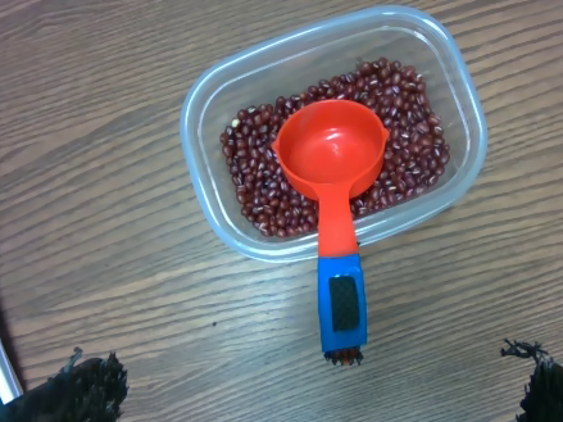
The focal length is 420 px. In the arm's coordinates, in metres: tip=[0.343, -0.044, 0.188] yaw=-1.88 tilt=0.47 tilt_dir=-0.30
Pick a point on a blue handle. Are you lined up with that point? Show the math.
Blue handle: pixel (341, 289)
Going straight down, the gripper lands at: (330, 311)
Offset right in the picture ≈ 0.005 m
Offset up in the picture ≈ 0.010 m
Picture right, in the arm's axes = (cos(yaw), sin(yaw)) = (cos(-1.88), sin(-1.88)) = (-0.304, -0.953)
Picture up, in the arm's axes = (-sin(yaw), cos(yaw)) = (0.953, -0.304)
Move = offset right × picture right + offset up × picture up = 0.005 × (-0.304, -0.953) + 0.010 × (0.953, -0.304) = (0.008, -0.008) m
Target = tip + move = (0.343, -0.044) + (0.008, -0.008) = (0.351, -0.052) m
Length of the move = √(0.008² + (-0.008)²) = 0.011 m
Lined up (within 0.02 m)? 0.011 < 0.02, so yes
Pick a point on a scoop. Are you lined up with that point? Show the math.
Scoop: pixel (327, 146)
Going straight down, the gripper lands at: (330, 311)
Offset right in the picture ≈ -0.003 m
Offset up in the picture ≈ 0.095 m
Picture right, in the arm's axes = (cos(yaw), sin(yaw)) = (cos(-1.88), sin(-1.88)) = (-0.304, -0.953)
Picture up, in the arm's axes = (-sin(yaw), cos(yaw)) = (0.953, -0.304)
Move = offset right × picture right + offset up × picture up = -0.003 × (-0.304, -0.953) + 0.095 × (0.953, -0.304) = (0.091, -0.026) m
Target = tip + move = (0.343, -0.044) + (0.091, -0.026) = (0.434, -0.070) m
Length of the move = √(0.091² + (-0.026)²) = 0.095 m
Lined up (within 0.02 m)? 0.095 ≥ 0.02, so no
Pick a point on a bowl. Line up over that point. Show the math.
Bowl: pixel (276, 68)
Going straight down, the gripper lands at: (330, 311)
Offset right in the picture ≈ -0.033 m
Offset up in the picture ≈ 0.132 m
Picture right, in the arm's axes = (cos(yaw), sin(yaw)) = (cos(-1.88), sin(-1.88)) = (-0.304, -0.953)
Picture up, in the arm's axes = (-sin(yaw), cos(yaw)) = (0.953, -0.304)
Move = offset right × picture right + offset up × picture up = -0.033 × (-0.304, -0.953) + 0.132 × (0.953, -0.304) = (0.136, -0.009) m
Target = tip + move = (0.343, -0.044) + (0.136, -0.009) = (0.479, -0.053) m
Length of the move = √(0.136² + (-0.009)²) = 0.136 m
Lined up to begin with (within 0.02 m)? 0.136 ≥ 0.02, so no
